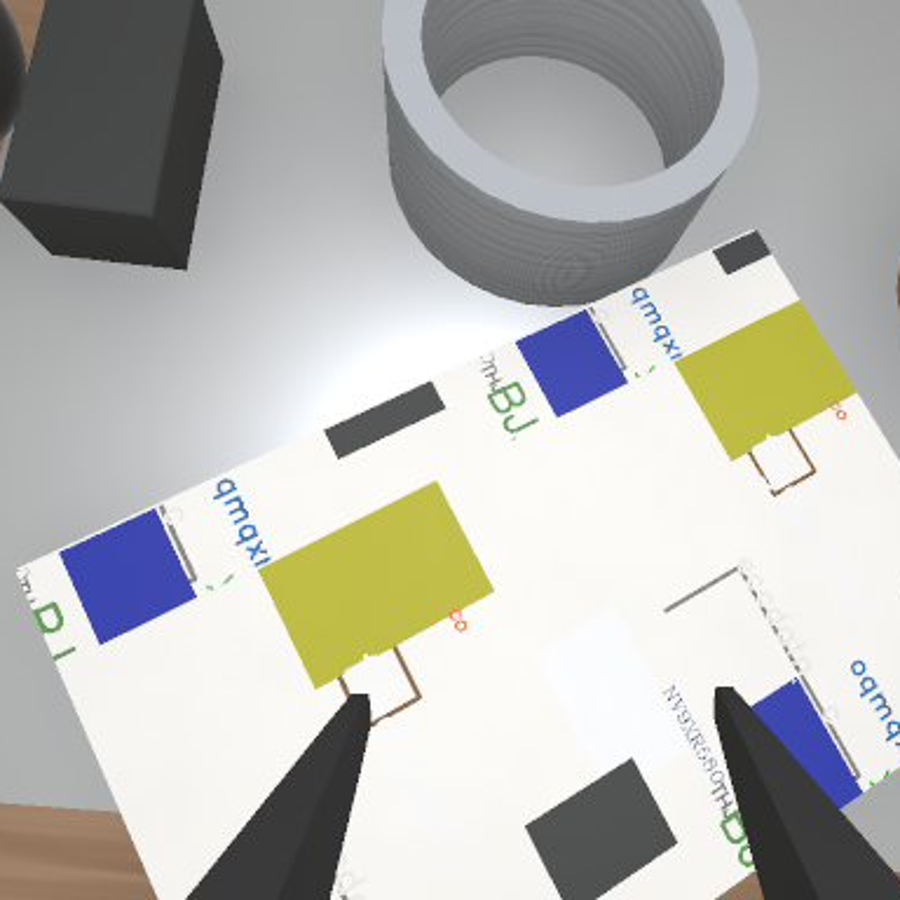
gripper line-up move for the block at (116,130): Left 10.2cm and up 11.1cm
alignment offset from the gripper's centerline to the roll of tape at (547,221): Right 0.2cm and up 9.1cm
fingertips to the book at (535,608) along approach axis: 4.0cm
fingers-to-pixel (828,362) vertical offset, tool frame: Up 5.1cm
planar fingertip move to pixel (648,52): Right 3.2cm and up 13.6cm
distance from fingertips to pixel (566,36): 19.5cm
